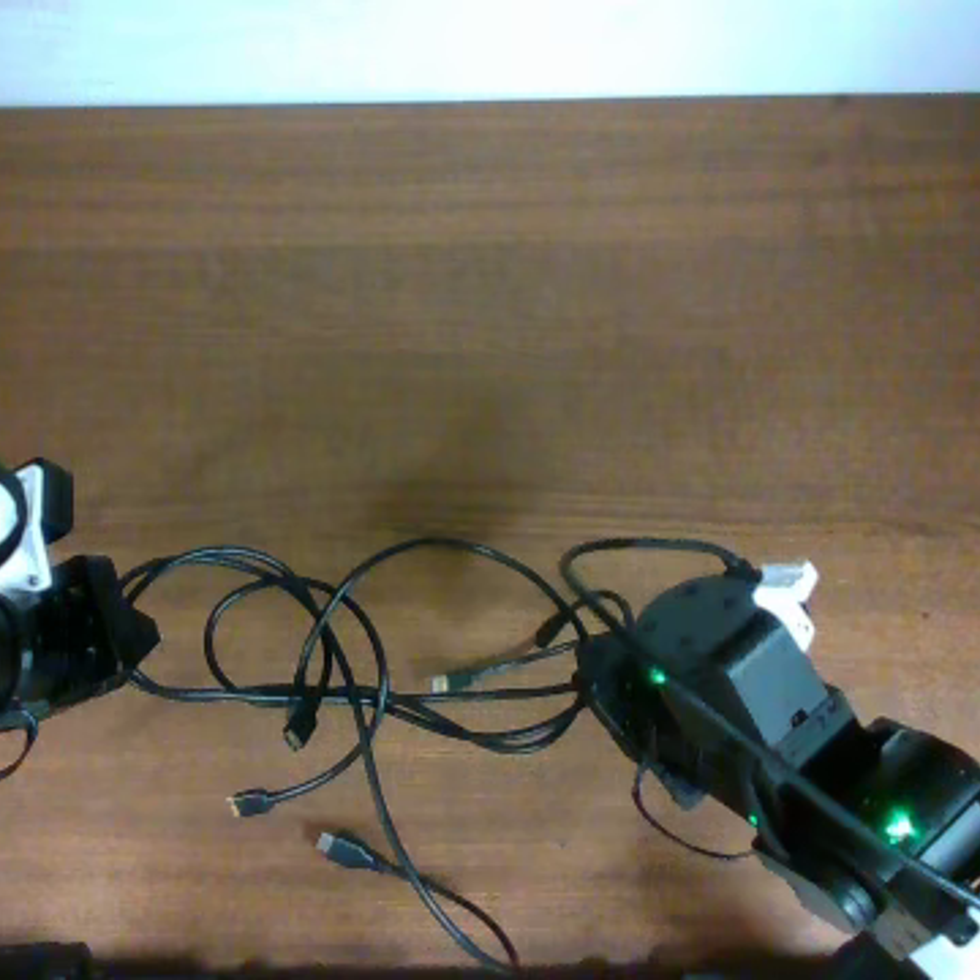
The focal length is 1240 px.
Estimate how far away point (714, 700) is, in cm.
54.1
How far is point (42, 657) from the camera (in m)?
0.604
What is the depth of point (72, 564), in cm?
62.7
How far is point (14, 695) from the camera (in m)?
0.599
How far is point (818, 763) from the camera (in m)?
0.540
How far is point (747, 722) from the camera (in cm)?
53.3
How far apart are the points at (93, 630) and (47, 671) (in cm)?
3.0
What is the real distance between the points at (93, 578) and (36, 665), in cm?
5.1
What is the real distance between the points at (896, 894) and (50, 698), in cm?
39.9
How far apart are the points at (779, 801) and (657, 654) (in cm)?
8.2
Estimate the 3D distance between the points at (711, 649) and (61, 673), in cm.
31.4
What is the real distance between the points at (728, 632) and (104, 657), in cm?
29.7
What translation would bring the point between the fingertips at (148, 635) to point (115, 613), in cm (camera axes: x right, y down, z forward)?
-1.2, -1.6, -3.3
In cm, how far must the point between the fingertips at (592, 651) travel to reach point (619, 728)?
10.1
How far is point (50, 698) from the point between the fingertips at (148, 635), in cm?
10.3
